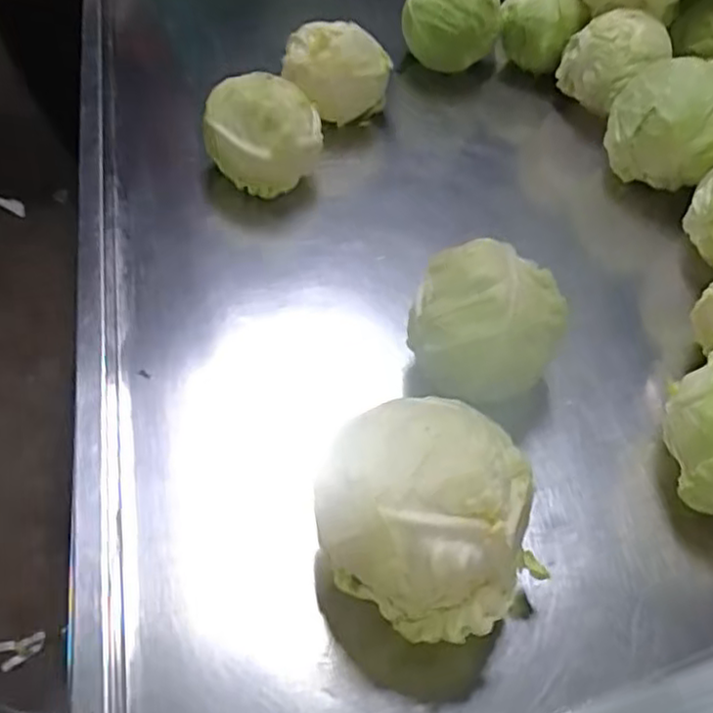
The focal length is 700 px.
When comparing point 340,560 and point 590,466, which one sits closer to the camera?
point 340,560

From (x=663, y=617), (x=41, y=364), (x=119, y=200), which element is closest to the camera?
(x=663, y=617)

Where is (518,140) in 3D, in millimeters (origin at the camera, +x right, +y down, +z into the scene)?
(192, -256, 804)

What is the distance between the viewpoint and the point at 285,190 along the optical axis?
0.634 meters

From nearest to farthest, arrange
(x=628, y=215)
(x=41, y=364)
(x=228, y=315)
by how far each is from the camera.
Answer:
(x=228, y=315) < (x=628, y=215) < (x=41, y=364)

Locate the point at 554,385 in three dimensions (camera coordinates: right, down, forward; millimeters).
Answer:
(156, 23, 548)

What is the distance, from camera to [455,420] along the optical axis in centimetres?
38.2

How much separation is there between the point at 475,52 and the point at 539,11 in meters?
0.079

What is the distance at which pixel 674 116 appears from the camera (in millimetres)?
614

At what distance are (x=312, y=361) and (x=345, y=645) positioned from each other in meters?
0.213

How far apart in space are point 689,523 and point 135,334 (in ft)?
1.461

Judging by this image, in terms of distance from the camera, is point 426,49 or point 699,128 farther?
point 426,49

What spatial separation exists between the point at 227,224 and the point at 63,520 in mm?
695

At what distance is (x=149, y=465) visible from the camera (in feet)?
1.632

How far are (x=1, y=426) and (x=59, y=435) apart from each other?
5.13 inches

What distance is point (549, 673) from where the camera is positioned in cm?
43.1

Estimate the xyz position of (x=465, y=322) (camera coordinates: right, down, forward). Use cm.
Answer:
(7.3, -2.3, 46.7)

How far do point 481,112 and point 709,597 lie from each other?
577 millimetres

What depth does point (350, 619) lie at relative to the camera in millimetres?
462

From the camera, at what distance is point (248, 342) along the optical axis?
56.8 cm

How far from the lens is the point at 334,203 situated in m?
0.653

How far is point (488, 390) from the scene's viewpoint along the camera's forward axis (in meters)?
0.486

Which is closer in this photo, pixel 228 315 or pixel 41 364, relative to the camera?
pixel 228 315
